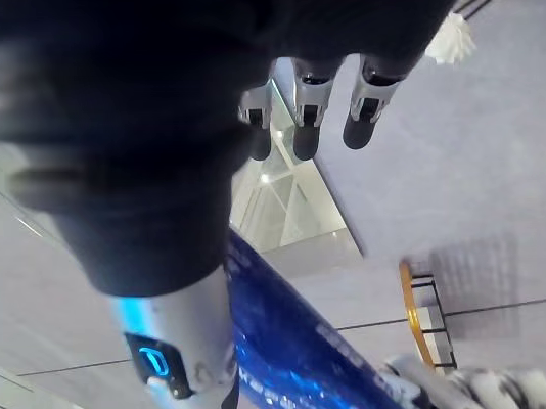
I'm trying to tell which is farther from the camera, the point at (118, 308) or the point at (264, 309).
The point at (264, 309) is the more distant one.

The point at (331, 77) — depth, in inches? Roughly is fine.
Close to 5 inches.

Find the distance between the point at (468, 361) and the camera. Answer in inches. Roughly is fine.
The point at (468, 361) sits about 27 inches away.

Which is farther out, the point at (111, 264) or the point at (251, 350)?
The point at (251, 350) sits farther back.

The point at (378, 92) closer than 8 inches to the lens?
Yes

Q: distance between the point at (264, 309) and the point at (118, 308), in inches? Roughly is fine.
They're about 3 inches apart.

